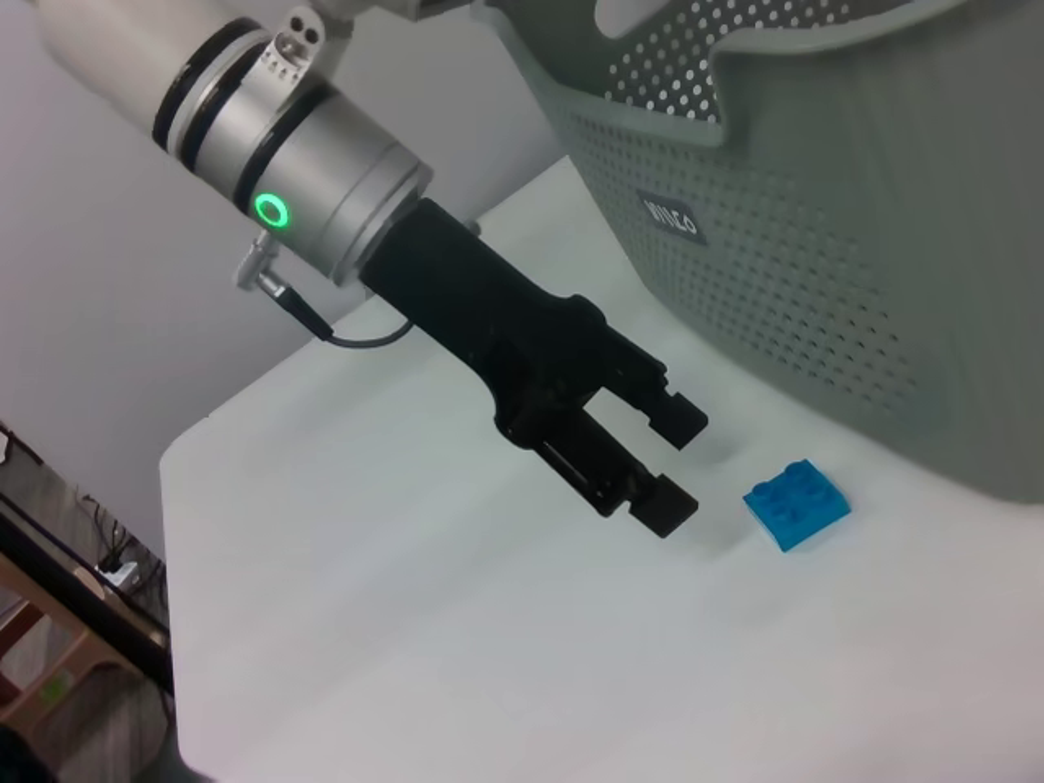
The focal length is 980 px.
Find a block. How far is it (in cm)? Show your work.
Pixel: (798, 503)
Edge pixels: (763, 524), (830, 481)
Size in pixels = √((830 - 763)² + (524 - 481)²) = 80 px
Real size ≈ 3.1 cm
Depth = focal length · real size / size in pixels = 980 · 3.1 / 80 = 38.0 cm
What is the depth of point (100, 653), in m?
1.846
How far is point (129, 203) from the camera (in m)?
0.756
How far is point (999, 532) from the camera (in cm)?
35.2
